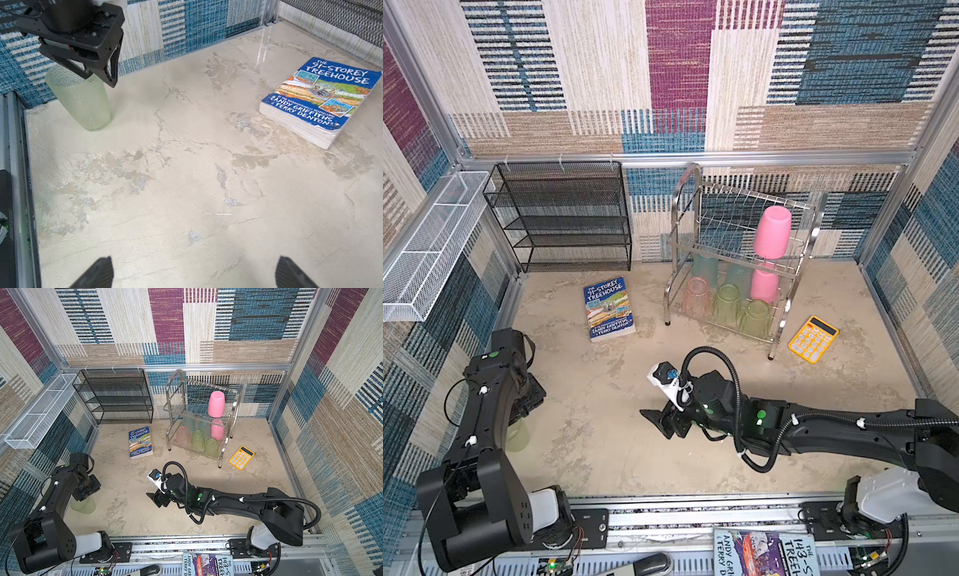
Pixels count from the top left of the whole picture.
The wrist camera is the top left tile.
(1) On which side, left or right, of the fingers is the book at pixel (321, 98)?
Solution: Looks like right.
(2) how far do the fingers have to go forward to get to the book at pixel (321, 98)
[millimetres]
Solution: The book at pixel (321, 98) is 305 millimetres ahead.
